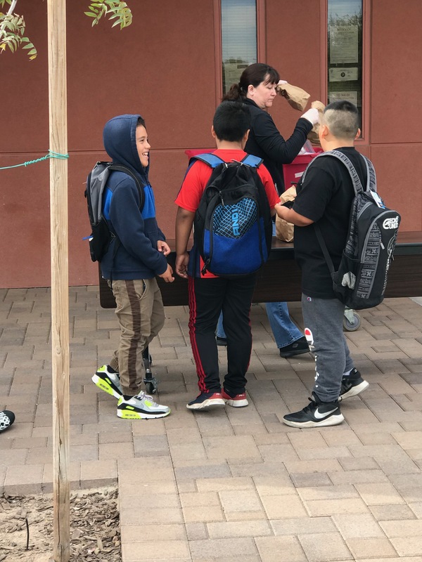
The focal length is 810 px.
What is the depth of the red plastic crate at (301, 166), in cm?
557.8
